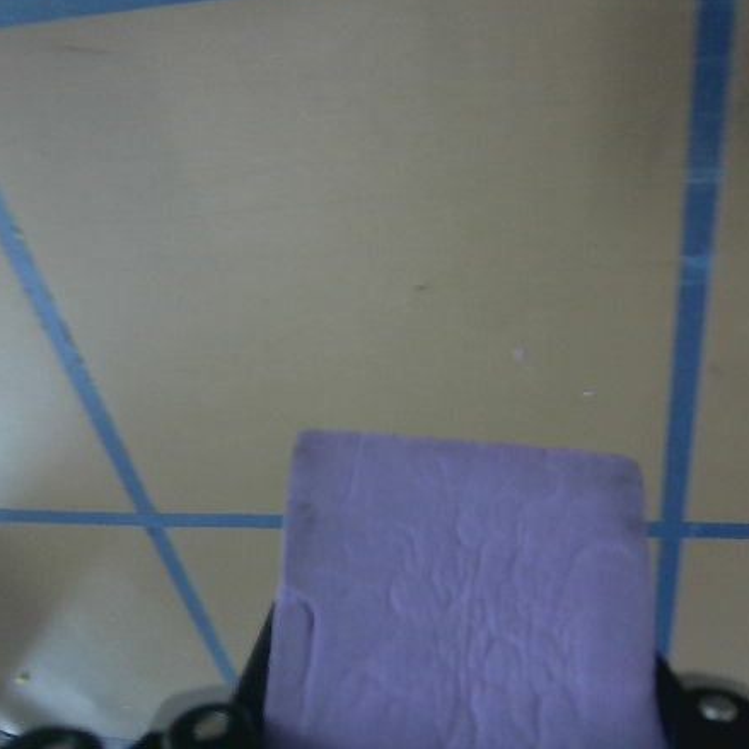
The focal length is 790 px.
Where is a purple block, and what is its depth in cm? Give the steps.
Pixel: (456, 596)
Edge pixels: (278, 590), (652, 590)
Span in the image = 652 - 278 = 374 px
Actual span ≈ 5.5 cm
Distance from the camera = focal length * actual span / span in the image = 790 * 5.5 / 374 = 11.6 cm
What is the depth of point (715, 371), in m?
0.28
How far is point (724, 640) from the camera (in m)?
0.38
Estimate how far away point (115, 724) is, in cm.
54.1
